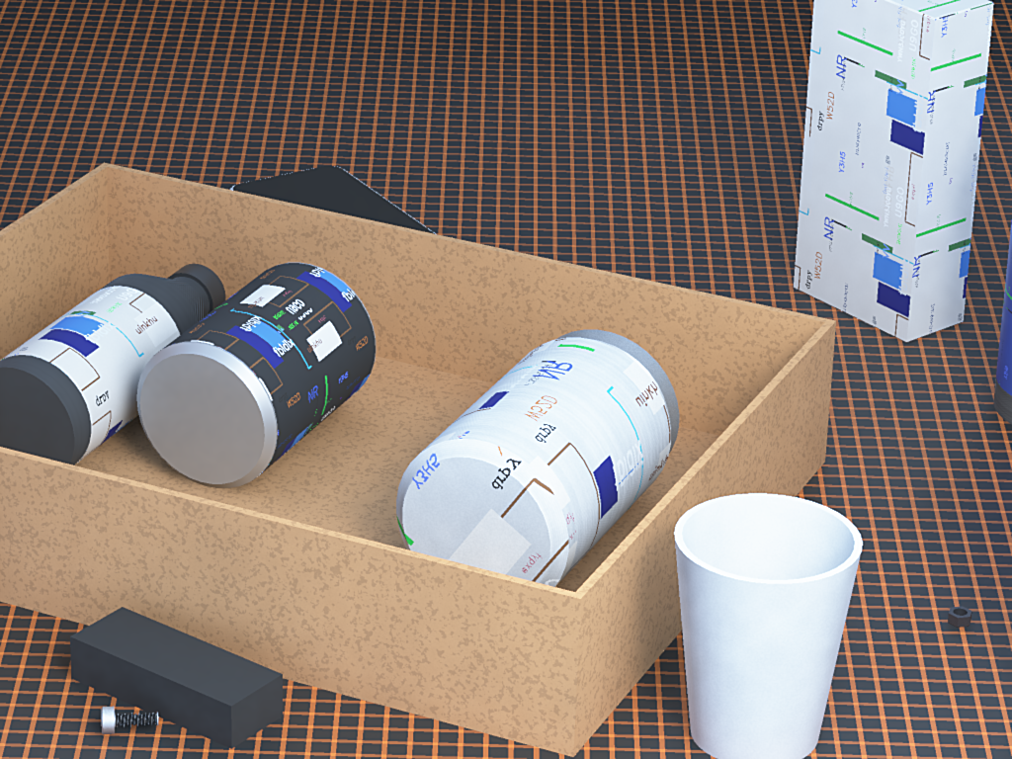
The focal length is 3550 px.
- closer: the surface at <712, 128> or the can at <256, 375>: the can at <256, 375>
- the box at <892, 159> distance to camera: 181 cm
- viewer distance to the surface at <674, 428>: 164 cm
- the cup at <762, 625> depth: 142 cm
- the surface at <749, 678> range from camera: 144 cm
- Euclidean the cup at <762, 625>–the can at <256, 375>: 31 cm
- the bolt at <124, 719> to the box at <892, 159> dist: 55 cm
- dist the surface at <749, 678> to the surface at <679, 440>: 30 cm
